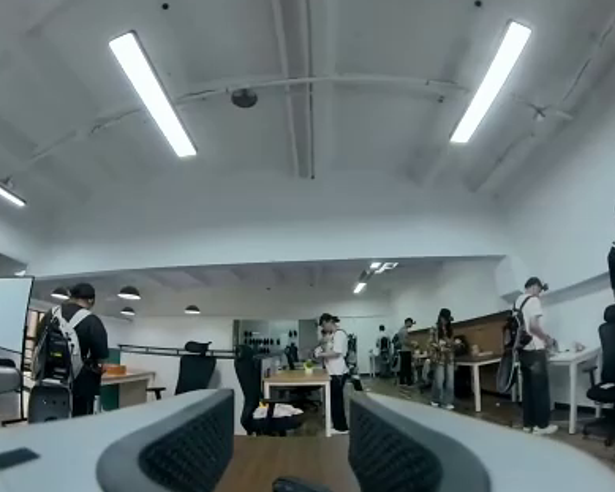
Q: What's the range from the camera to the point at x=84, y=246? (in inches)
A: About 124.7 inches.
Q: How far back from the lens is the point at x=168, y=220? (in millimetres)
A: About 3227 millimetres.
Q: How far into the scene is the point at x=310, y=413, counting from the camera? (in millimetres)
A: About 3325 millimetres.
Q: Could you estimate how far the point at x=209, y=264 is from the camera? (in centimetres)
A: About 295.1 centimetres.
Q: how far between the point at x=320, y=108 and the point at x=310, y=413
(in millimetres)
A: About 4274 millimetres.
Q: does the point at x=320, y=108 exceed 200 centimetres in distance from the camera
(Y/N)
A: Y.
